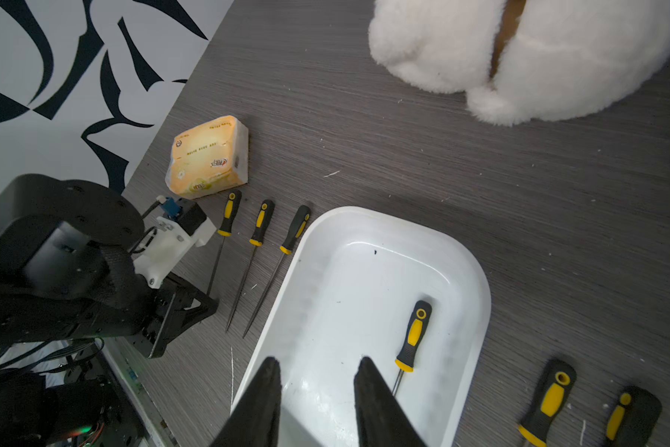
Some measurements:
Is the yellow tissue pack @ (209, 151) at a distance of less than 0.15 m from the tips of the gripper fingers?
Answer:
No
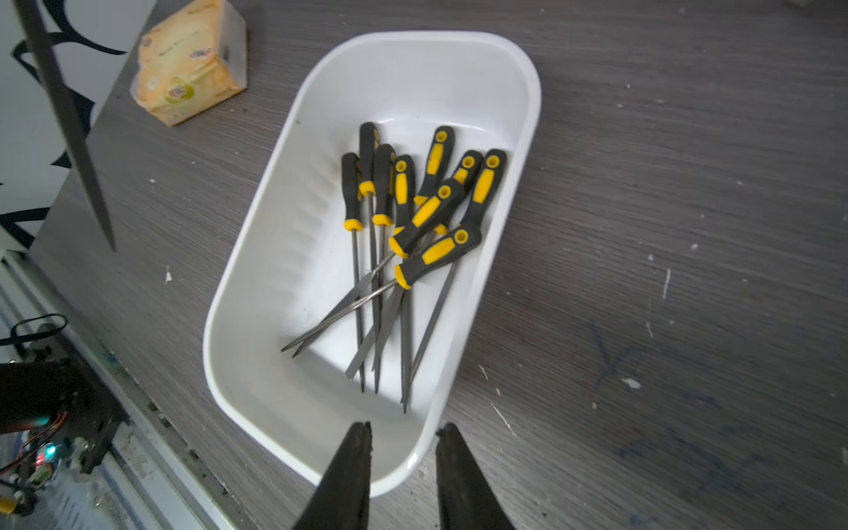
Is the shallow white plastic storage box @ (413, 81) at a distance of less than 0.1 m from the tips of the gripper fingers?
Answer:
No
